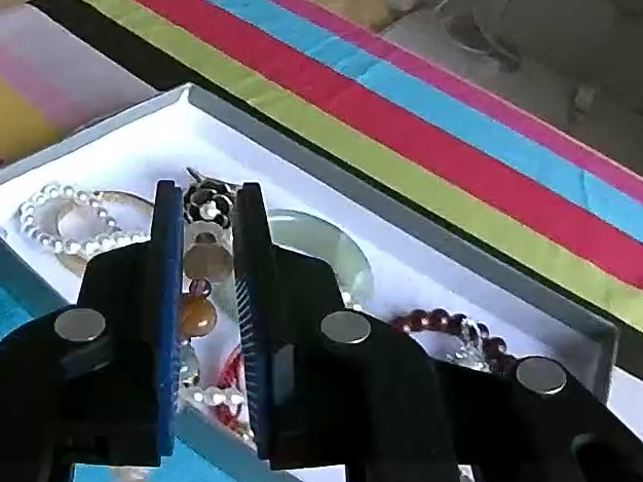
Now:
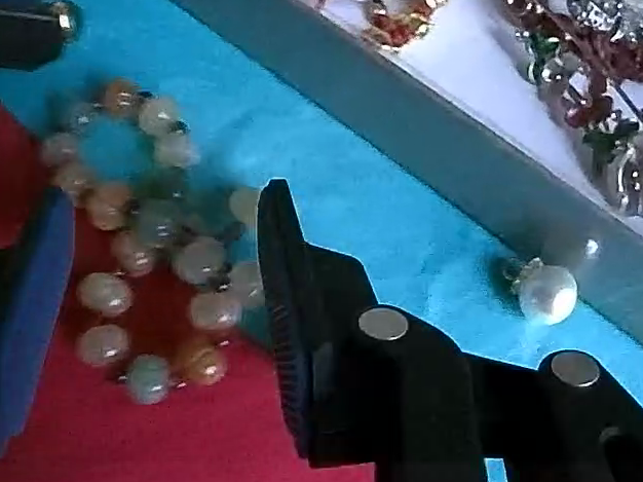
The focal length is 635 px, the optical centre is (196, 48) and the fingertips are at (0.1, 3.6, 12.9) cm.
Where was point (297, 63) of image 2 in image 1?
[224, 460]
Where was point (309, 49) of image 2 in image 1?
[232, 454]
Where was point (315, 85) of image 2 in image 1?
[236, 471]
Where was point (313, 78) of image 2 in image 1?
[235, 468]
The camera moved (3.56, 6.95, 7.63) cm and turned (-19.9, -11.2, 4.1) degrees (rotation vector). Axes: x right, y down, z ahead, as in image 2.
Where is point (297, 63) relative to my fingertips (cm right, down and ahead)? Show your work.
Same point in image 1: (224, 460)
Lens distortion: too large to triangulate
Estimated depth ≈ 15.3 cm
Right of the camera = (x - centre x) · depth / focal length = (297 - 196) · 15.3 / 635 = 2.4 cm
Down from the camera = (y - centre y) · depth / focal length = (63 - 48) · 15.3 / 635 = 0.4 cm
Offset = (right, down, depth) - fingertips = (2.4, 0.4, 15.3) - (0.1, 3.6, 12.9) = (2.3, -3.2, 2.4) cm
Would the fingertips close on that exact spot? no
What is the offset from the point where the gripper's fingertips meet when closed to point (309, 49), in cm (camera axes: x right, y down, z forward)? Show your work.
Same point in image 1: (232, 454)
Lens distortion: too large to triangulate
Estimated depth ≈ 14.6 cm
Right of the camera = (x - centre x) · depth / focal length = (309 - 196) · 14.6 / 635 = 2.6 cm
Down from the camera = (y - centre y) · depth / focal length = (49 - 48) · 14.6 / 635 = 0.0 cm
Offset = (right, down, depth) - fingertips = (2.6, 0.0, 14.6) - (0.1, 3.6, 12.9) = (2.5, -3.6, 1.7) cm
Would the fingertips close on that exact spot? no
